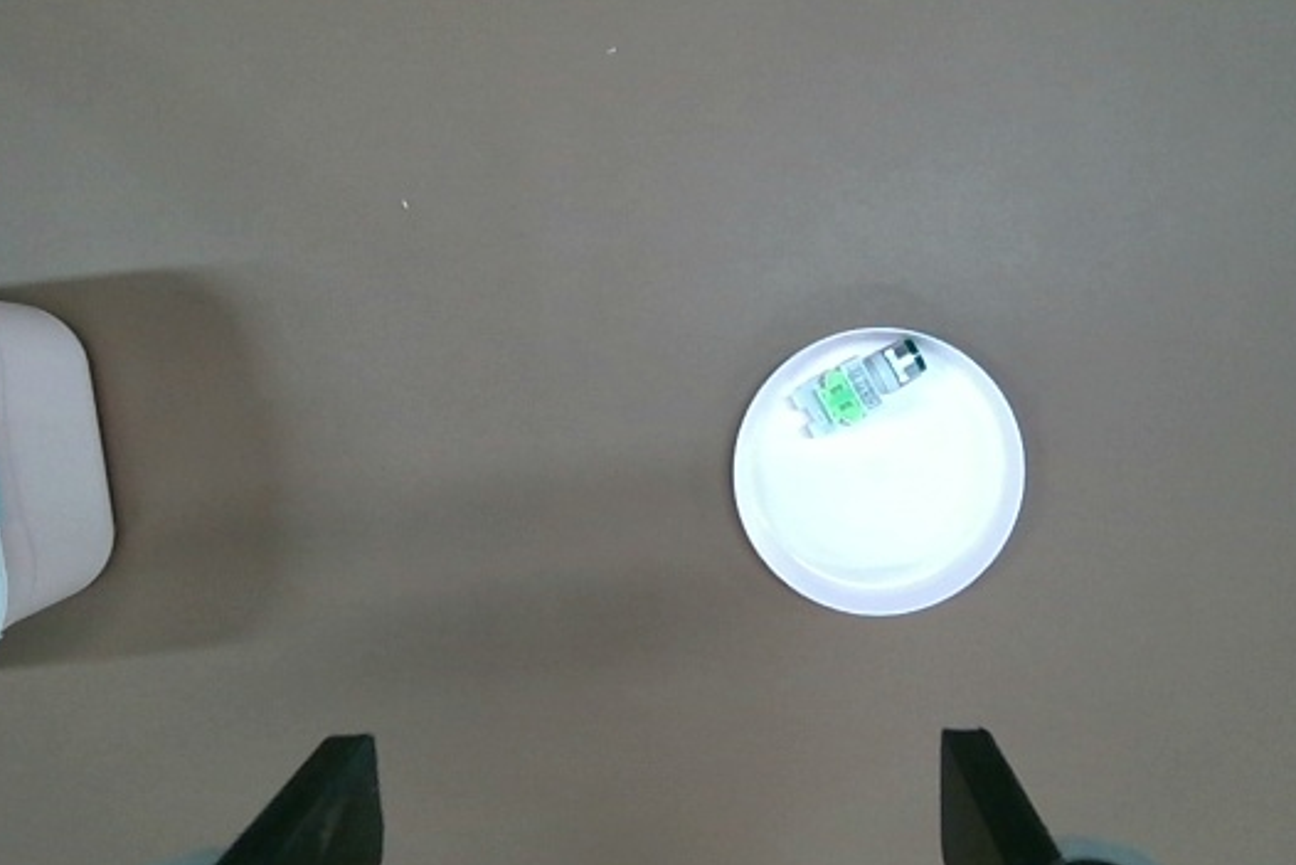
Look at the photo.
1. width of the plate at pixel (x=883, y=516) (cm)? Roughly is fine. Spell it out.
eighteen centimetres
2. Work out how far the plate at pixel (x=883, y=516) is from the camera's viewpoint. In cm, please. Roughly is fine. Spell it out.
sixty-two centimetres
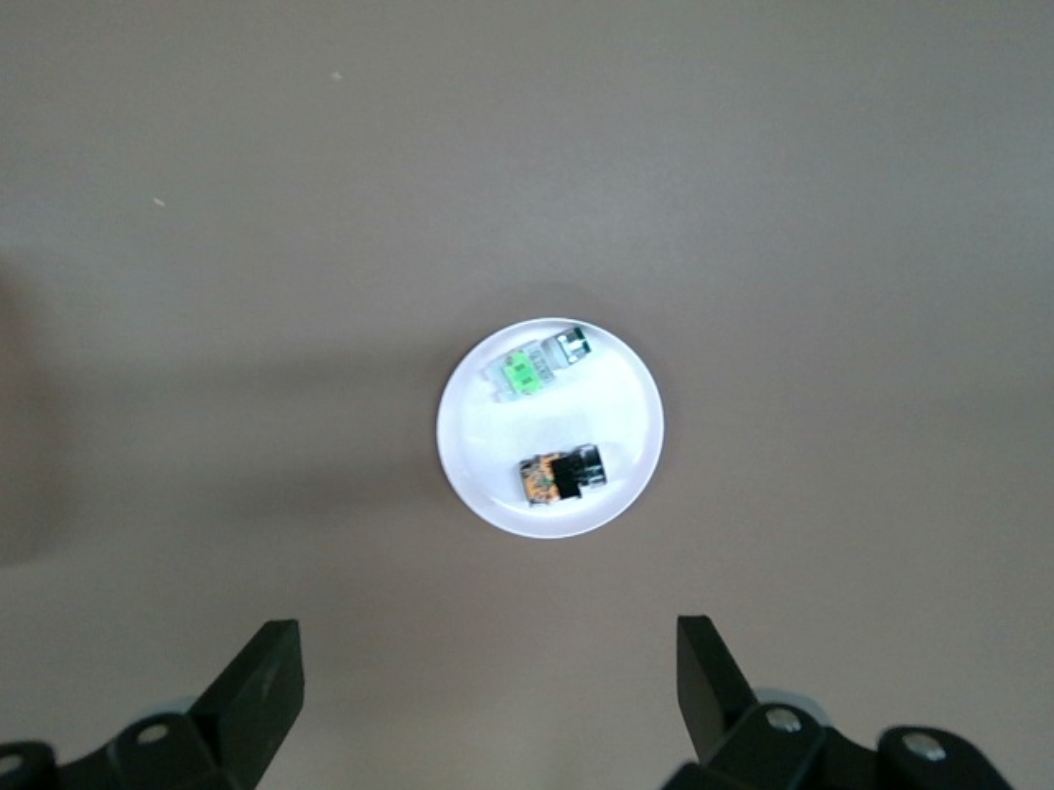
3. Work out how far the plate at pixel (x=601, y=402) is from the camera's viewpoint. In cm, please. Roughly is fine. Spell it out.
fifty-three centimetres
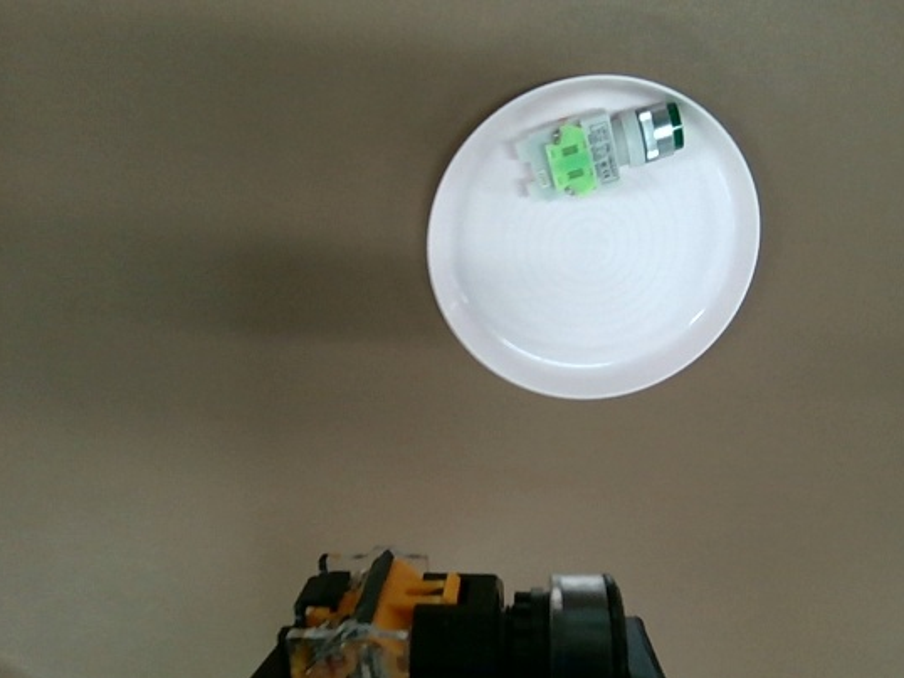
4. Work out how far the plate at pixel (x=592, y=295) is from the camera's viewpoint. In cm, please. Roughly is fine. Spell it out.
thirty-nine centimetres
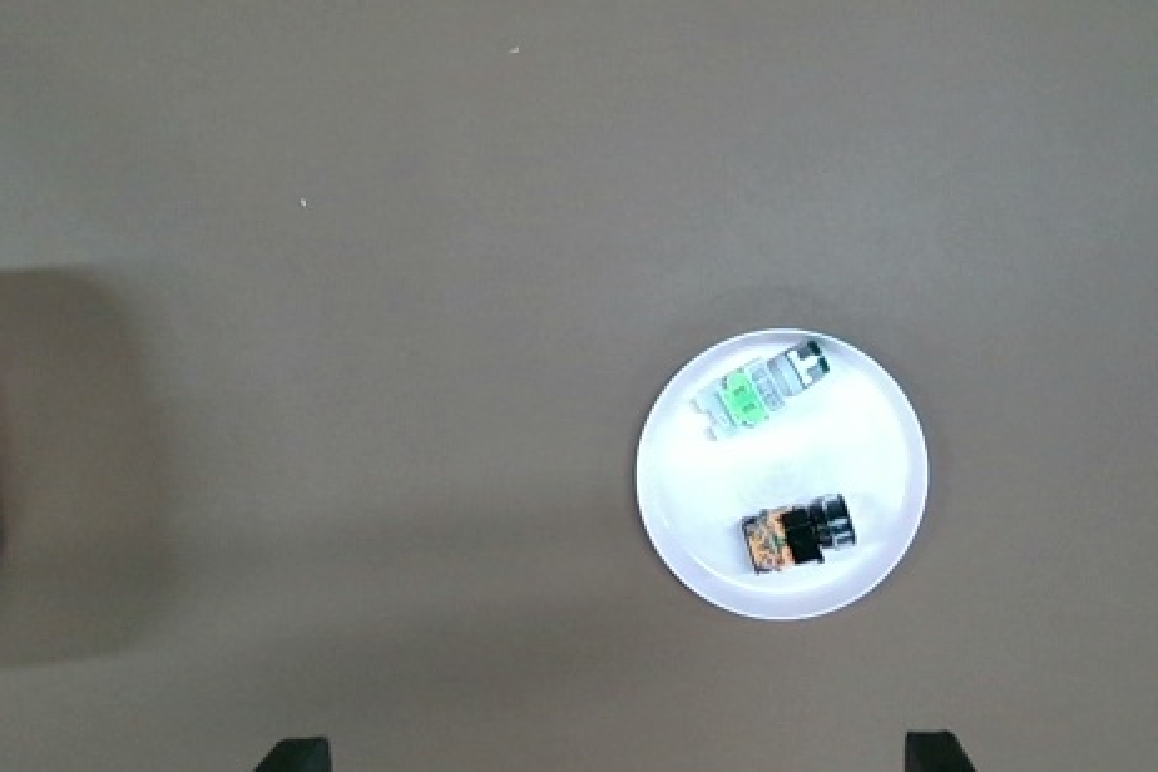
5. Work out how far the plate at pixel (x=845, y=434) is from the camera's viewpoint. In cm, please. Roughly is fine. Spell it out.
sixty-three centimetres
